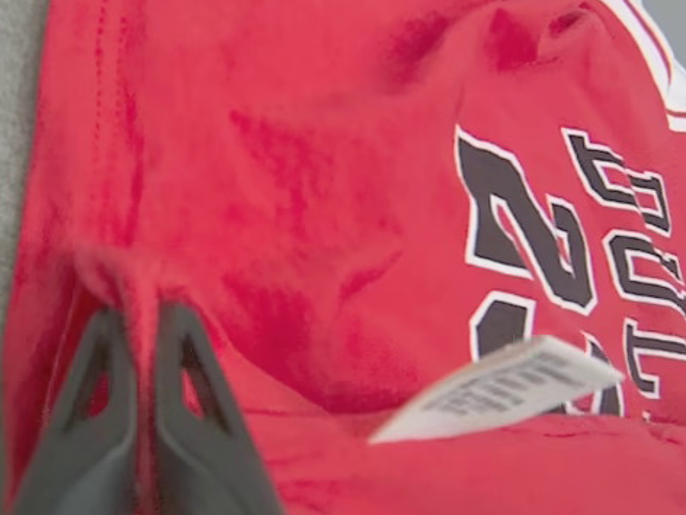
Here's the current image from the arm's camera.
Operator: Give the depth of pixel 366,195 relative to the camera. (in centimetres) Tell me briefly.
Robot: The range from the camera to pixel 366,195 is 17.3 cm.
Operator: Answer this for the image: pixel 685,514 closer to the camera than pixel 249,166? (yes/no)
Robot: no
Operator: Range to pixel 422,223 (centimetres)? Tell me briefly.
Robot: By my estimate, pixel 422,223 is 19.6 cm from the camera.
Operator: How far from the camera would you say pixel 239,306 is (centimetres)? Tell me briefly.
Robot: Pixel 239,306 sits 14.3 cm from the camera.
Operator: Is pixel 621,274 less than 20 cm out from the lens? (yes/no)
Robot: no
